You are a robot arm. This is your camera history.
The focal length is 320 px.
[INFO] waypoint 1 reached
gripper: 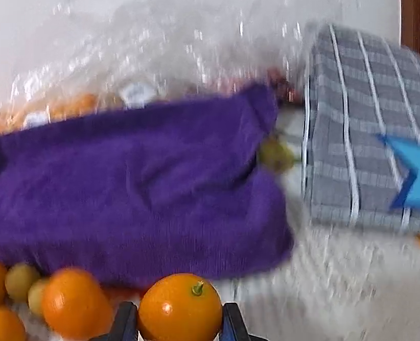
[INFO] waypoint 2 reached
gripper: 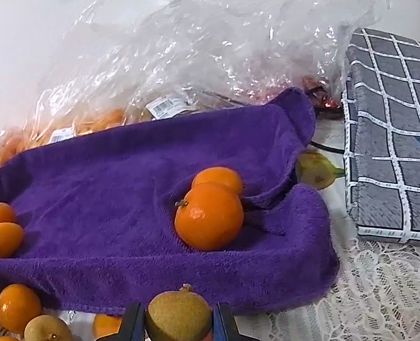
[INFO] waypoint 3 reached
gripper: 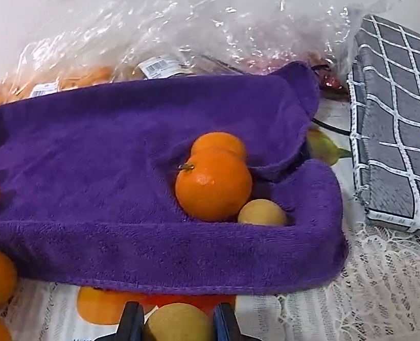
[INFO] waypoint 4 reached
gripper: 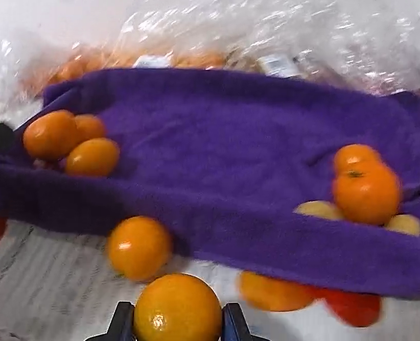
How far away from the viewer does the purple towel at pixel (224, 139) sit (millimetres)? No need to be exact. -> 264 mm
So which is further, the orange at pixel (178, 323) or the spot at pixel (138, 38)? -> the spot at pixel (138, 38)
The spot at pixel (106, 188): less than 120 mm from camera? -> no
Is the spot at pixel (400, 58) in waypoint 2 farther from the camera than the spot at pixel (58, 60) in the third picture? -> no
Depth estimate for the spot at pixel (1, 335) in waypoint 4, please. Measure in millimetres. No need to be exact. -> 121 mm
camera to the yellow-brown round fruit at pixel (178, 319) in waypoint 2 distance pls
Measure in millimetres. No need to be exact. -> 99 mm
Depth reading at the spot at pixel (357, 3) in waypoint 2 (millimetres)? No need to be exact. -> 320 mm
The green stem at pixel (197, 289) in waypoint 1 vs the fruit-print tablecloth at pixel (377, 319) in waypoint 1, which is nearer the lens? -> the green stem
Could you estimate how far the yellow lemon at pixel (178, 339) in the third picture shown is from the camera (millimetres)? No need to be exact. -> 92 mm
